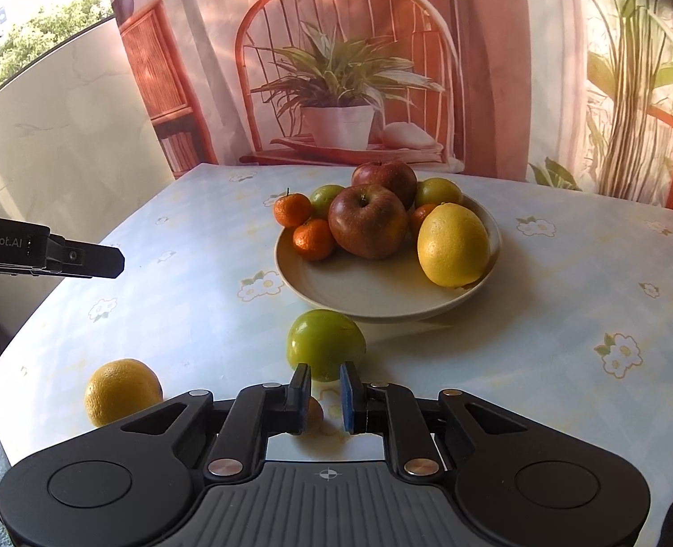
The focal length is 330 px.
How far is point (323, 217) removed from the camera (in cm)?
30.4

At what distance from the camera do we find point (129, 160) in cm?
88.4

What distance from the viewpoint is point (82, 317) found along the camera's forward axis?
31.7 centimetres

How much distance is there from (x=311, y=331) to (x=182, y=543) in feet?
0.53

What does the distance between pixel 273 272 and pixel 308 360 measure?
13.8cm

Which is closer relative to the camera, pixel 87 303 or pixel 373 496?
pixel 373 496

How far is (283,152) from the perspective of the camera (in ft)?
2.14

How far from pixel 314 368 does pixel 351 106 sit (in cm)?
47.6

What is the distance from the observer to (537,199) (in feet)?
1.12

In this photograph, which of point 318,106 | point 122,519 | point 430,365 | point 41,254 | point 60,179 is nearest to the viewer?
point 122,519

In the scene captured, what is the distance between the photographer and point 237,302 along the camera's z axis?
289 mm

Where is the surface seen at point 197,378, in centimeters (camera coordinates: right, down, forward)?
(-10.6, 8.0, 23.1)

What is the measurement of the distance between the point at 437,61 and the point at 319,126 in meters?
0.25

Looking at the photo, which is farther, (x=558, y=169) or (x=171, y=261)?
(x=558, y=169)

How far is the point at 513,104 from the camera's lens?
41.5 cm

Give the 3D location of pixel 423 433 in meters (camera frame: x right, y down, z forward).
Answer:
(0.020, 0.036, 0.068)

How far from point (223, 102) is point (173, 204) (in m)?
0.28

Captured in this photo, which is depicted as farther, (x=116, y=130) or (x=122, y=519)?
(x=116, y=130)

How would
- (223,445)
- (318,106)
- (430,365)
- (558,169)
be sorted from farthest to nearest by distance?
(318,106)
(558,169)
(430,365)
(223,445)

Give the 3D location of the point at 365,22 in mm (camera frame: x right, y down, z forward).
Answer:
(49, -386, 406)

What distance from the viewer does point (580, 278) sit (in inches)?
9.32

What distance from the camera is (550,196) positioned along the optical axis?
0.35 m

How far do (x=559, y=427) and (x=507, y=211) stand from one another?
24.4 centimetres
